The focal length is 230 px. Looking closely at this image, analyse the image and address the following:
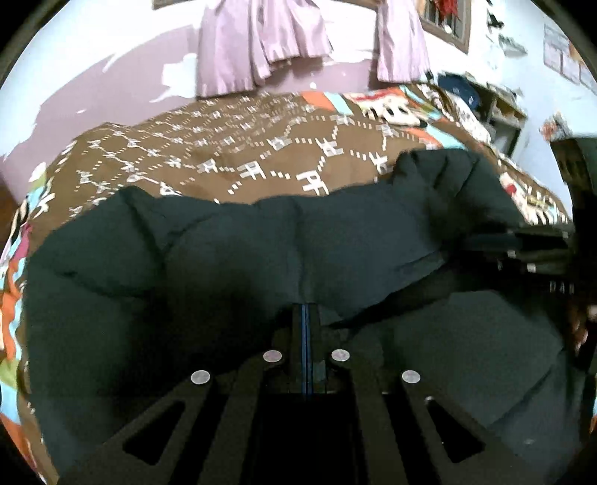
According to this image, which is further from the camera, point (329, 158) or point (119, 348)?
point (329, 158)

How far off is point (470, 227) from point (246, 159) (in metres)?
0.26

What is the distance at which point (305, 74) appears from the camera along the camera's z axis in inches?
27.49

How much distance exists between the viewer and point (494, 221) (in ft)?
0.53

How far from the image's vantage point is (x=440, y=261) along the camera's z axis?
0.16 metres

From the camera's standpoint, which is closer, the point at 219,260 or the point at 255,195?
the point at 219,260

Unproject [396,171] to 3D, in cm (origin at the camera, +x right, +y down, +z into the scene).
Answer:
(10.5, -8.7, 22.3)

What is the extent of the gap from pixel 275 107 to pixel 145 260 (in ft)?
1.64

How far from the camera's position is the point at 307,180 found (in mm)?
237

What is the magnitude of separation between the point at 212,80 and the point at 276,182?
630mm

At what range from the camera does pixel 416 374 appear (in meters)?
0.07

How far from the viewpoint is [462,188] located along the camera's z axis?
7.66 inches

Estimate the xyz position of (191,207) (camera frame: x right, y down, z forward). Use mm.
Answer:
(-77, -31, 147)

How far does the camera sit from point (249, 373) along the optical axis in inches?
2.75

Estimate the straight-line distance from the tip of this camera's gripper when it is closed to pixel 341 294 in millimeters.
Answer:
27

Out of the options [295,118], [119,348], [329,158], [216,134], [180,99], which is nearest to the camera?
[119,348]

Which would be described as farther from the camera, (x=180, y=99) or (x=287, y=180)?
(x=180, y=99)

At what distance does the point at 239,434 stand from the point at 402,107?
3.035ft

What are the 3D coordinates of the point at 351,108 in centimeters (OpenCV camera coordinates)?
(15.6, -43.9, 59.0)

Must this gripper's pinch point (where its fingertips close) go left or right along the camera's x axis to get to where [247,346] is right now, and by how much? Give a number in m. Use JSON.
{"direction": "left", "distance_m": 0.027}

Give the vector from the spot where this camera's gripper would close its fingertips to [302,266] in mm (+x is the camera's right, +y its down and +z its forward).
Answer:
(2, -26, 5)

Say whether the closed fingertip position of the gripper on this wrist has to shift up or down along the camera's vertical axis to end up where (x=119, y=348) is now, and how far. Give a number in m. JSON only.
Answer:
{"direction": "down", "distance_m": 0.018}

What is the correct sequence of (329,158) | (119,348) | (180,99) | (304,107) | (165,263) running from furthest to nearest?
(180,99) > (304,107) > (329,158) > (165,263) > (119,348)

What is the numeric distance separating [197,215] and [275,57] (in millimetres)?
706

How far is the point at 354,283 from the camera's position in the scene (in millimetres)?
137

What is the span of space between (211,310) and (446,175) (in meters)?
0.26

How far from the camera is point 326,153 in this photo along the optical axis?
260mm
